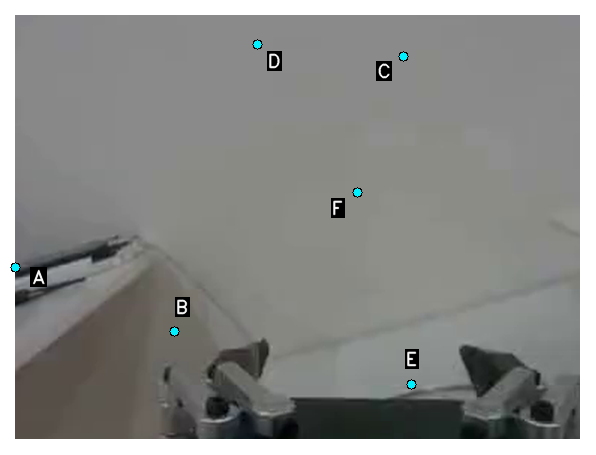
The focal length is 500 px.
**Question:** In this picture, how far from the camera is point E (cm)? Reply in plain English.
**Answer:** Maybe 55.1 centimetres.

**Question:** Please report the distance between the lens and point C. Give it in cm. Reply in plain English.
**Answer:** About 60.8 centimetres from the camera.

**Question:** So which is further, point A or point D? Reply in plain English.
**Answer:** Point A sits farther back.

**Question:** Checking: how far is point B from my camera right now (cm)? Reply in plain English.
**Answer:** Around 75.7 centimetres.

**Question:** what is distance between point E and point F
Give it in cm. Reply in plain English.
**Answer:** I'd say 25.5 centimetres.

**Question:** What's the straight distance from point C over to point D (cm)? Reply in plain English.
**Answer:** approx 18.6 centimetres

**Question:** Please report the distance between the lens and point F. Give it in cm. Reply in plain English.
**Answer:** About 66.2 centimetres.

